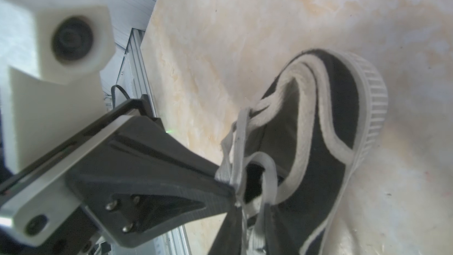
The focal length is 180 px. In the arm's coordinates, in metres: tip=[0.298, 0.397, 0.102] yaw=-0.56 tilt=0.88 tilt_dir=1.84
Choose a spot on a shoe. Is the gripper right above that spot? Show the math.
Shoe: pixel (300, 140)
Where the gripper would land: (321, 173)
Offset right in the picture ≈ 0.021 m (measured in the arm's xy plane; from this camera angle, the point appears left of the landing spot)
Offset up in the picture ≈ 0.033 m
Picture right, in the arm's axes = (cos(yaw), sin(yaw)) = (cos(-0.56), sin(-0.56)) = (0.847, -0.531)
Picture up, in the arm's axes = (-sin(yaw), cos(yaw)) = (0.531, 0.847)
Move = offset right × picture right + offset up × picture up = 0.021 × (0.847, -0.531) + 0.033 × (0.531, 0.847) = (0.035, 0.017) m
Target = tip + move = (0.298, 0.397) + (0.035, 0.017) = (0.333, 0.414) m
Length of the move = √(0.035² + 0.017²) = 0.039 m
Lined up (within 0.02 m)? 0.039 ≥ 0.02, so no
